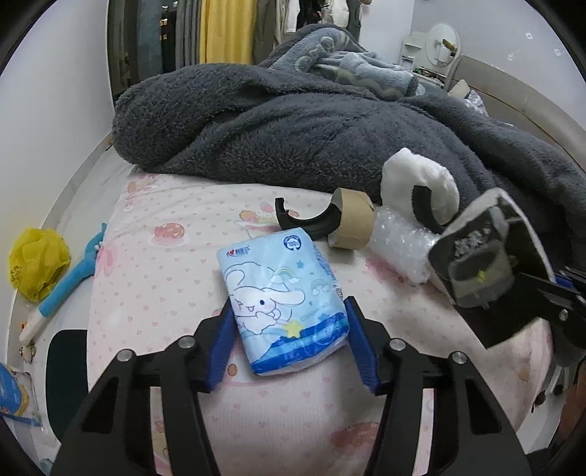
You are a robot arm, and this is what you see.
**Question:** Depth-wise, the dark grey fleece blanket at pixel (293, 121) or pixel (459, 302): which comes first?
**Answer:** pixel (459, 302)

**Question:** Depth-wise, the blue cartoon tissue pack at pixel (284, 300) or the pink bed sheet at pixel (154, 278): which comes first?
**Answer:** the blue cartoon tissue pack

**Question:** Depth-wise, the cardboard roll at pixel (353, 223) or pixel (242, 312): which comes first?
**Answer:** pixel (242, 312)

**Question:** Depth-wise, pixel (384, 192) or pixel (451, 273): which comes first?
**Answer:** pixel (451, 273)

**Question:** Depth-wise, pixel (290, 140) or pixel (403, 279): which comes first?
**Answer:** pixel (403, 279)

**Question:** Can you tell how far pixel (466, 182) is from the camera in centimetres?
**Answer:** 18.6 cm

